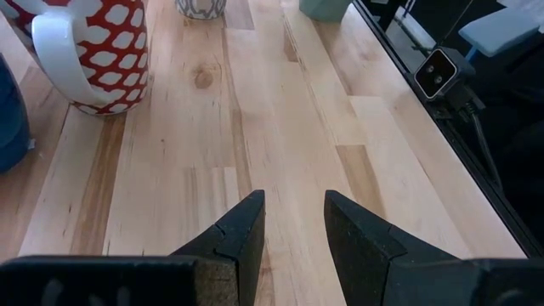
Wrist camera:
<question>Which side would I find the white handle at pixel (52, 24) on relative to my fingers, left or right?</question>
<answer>left</answer>
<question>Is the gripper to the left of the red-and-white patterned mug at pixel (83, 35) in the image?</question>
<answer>no</answer>
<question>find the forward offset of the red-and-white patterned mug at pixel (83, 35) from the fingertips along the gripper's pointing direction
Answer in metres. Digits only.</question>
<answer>0.080</answer>
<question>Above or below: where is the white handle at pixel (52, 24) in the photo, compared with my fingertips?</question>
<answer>above</answer>
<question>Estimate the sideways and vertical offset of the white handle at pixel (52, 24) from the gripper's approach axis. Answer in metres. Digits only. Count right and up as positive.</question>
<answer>-0.126, 0.071</answer>
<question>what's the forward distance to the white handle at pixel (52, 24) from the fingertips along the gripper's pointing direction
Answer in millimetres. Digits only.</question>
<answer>59</answer>
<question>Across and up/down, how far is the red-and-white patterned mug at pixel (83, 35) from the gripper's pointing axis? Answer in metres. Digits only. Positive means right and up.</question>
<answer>-0.124, 0.067</answer>
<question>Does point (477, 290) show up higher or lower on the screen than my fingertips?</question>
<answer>lower</answer>
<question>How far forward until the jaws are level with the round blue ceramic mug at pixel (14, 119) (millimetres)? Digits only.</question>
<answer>81</answer>
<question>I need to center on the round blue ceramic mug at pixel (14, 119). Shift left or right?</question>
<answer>left</answer>
